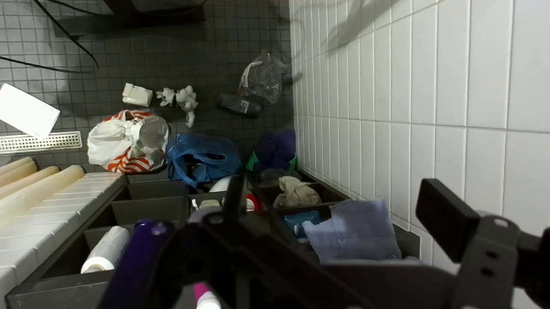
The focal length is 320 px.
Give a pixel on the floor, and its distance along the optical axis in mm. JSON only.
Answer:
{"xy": [185, 60], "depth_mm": 1430}

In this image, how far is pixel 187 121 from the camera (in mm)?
1450

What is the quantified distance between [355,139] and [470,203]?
0.445 m

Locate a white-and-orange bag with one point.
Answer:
(129,141)

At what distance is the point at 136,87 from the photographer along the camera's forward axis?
1366mm

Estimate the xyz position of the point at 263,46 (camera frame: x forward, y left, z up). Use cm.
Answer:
(152.5, 5.9, 52.5)

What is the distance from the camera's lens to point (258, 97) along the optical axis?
1.526 m

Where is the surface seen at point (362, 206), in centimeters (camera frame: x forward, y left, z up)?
(69.7, -19.3, -11.6)

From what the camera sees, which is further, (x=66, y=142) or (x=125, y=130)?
(x=66, y=142)

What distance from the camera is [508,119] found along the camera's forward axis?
492 mm

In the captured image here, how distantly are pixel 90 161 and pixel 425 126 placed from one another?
4.249 ft

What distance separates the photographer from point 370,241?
0.661 meters

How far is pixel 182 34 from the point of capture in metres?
1.418

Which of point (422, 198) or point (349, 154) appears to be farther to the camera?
point (349, 154)

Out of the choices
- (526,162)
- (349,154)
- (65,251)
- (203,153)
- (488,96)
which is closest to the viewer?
(526,162)

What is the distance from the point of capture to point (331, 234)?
2.207 feet

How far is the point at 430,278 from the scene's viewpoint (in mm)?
90

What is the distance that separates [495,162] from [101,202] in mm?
1103

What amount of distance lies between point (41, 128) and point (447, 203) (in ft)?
5.227

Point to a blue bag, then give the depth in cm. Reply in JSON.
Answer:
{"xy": [210, 143], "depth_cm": 134.4}
